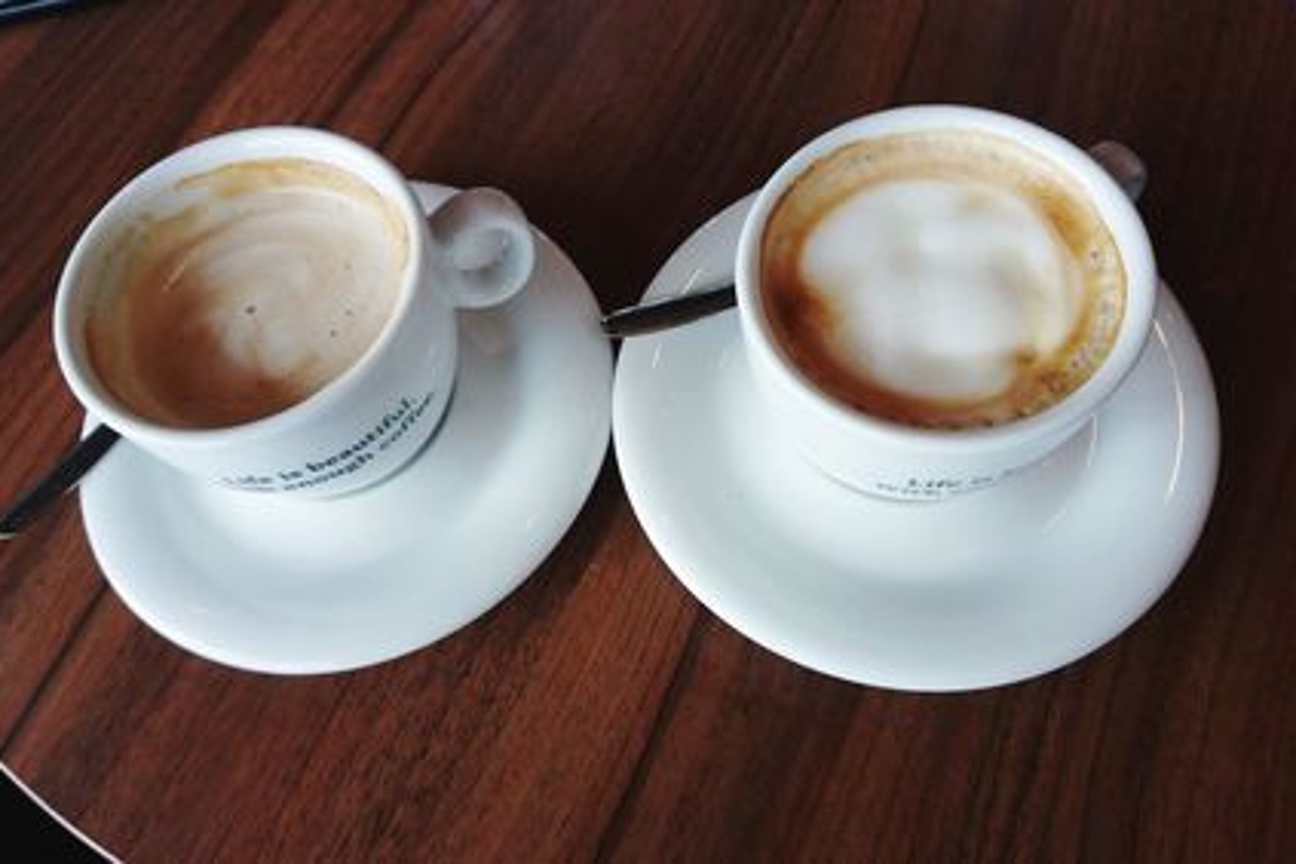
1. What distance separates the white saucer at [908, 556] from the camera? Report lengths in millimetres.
The camera is 368 millimeters from the white saucer at [908, 556].
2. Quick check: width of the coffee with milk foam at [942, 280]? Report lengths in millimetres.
Something like 86 millimeters.
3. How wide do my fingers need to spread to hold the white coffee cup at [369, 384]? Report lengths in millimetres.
Best guess: 87 millimeters.
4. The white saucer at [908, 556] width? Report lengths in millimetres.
Around 138 millimeters, I'd say.
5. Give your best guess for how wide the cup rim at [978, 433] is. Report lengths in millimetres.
Maybe 93 millimeters.
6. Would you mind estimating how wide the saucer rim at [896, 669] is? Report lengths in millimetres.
About 140 millimeters, judging by the image.
